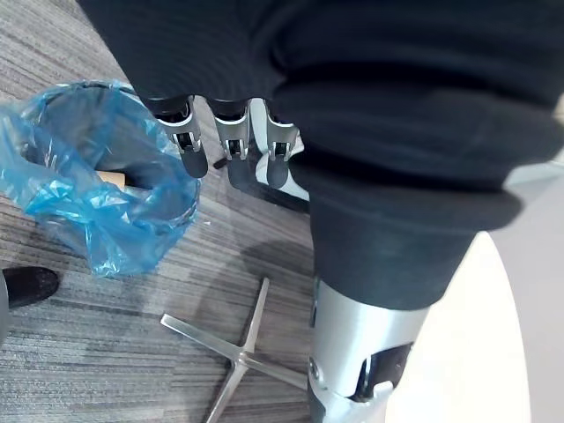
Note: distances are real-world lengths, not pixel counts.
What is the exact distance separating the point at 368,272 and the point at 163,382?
27.41 inches

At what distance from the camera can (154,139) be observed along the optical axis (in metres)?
0.457

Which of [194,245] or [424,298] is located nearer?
[424,298]

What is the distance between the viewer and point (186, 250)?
0.659 meters

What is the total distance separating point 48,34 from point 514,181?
45.67 inches

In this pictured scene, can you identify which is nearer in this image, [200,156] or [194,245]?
[200,156]

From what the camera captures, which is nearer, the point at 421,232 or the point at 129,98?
the point at 421,232

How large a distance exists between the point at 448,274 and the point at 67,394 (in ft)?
2.284

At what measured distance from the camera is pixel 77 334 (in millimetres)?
516

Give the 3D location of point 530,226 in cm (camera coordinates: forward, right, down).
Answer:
(69.9, 63.5, 1.6)

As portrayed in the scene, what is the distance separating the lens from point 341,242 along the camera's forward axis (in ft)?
0.254

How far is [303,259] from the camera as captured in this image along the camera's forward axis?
0.911m

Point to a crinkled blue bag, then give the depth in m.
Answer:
(84, 216), 0.289 m

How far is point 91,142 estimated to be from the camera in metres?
0.468

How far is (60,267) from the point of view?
510 millimetres

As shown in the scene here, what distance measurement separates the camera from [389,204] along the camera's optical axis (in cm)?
6.3

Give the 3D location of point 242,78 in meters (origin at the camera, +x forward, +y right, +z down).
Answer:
(0.075, -0.013, -0.040)

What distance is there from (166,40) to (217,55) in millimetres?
12
